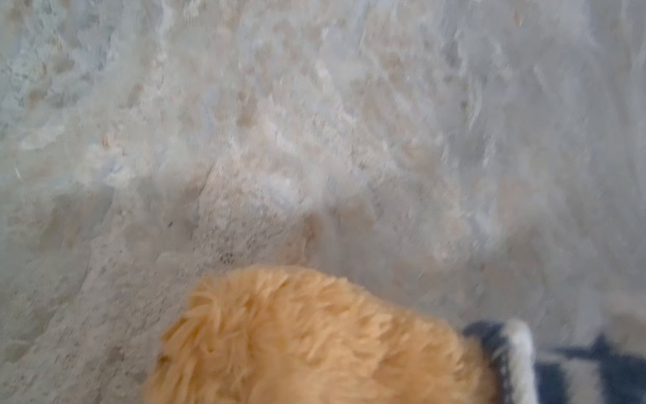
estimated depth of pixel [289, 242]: 16.8 centimetres.
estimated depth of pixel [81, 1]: 14.0 centimetres.
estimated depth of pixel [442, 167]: 23.2 centimetres.
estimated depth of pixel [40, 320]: 10.5 centimetres.
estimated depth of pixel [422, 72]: 23.9 centimetres.
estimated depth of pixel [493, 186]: 25.2 centimetres.
